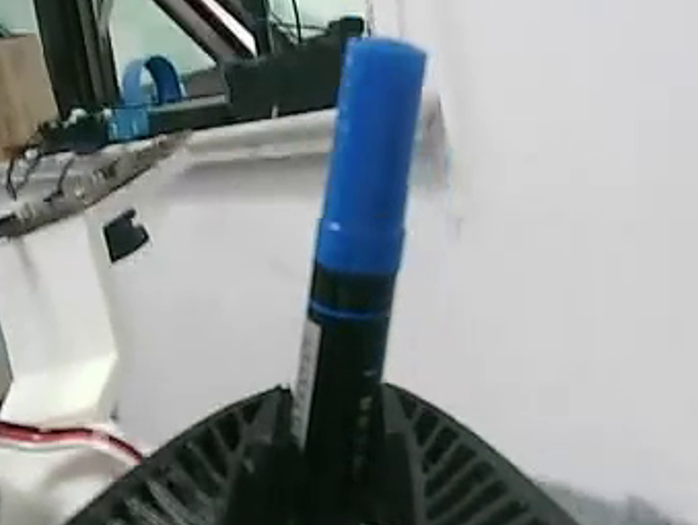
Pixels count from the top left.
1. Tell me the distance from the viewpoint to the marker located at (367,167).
4.5 inches
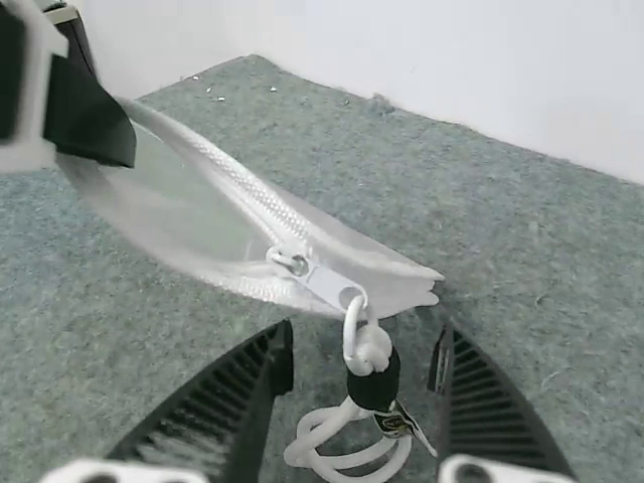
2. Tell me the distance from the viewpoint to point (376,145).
16.6 inches
